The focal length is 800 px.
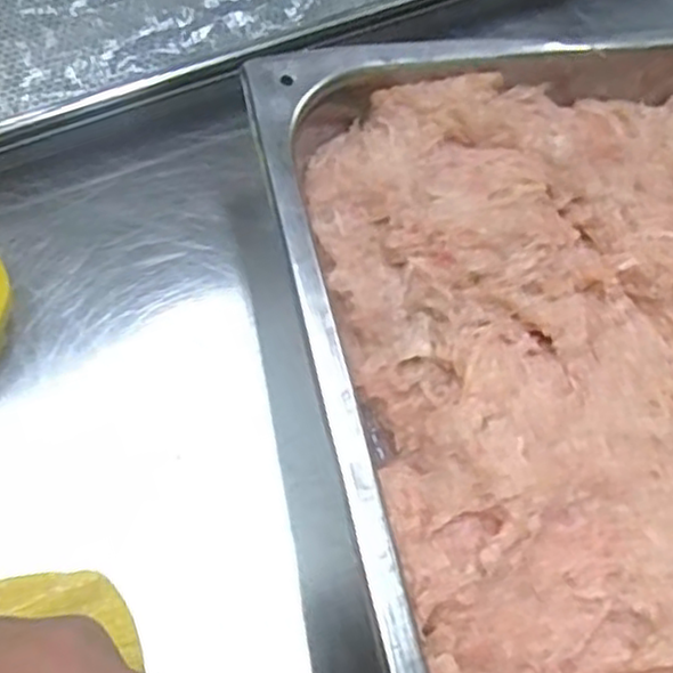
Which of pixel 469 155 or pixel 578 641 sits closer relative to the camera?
pixel 578 641

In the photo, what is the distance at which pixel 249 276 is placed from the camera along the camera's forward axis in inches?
14.51

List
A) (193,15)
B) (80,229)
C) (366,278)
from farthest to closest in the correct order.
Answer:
(193,15), (80,229), (366,278)

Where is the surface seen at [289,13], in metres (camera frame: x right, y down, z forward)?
(-0.026, -0.177, 0.422)

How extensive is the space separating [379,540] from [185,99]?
0.247 m

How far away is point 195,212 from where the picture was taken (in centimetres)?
37.9

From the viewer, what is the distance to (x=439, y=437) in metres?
0.312

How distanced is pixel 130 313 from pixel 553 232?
187 mm

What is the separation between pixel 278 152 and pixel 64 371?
0.429 ft

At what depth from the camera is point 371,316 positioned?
327 mm

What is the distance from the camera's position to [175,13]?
407mm

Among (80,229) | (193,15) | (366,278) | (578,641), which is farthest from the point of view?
(193,15)

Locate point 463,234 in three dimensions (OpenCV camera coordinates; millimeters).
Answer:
(50, -42, 323)

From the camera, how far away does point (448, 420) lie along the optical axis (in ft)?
1.024

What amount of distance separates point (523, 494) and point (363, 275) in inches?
3.98

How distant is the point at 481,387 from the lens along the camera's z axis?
0.315m

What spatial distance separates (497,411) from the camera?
1.031ft

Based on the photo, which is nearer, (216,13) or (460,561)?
(460,561)

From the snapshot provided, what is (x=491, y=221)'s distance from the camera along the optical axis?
329 millimetres

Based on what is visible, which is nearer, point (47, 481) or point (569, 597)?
point (569, 597)

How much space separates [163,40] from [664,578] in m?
0.330

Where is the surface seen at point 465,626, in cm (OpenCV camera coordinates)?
(4.3, 9.8, 29.3)

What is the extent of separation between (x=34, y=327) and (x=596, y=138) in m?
0.265
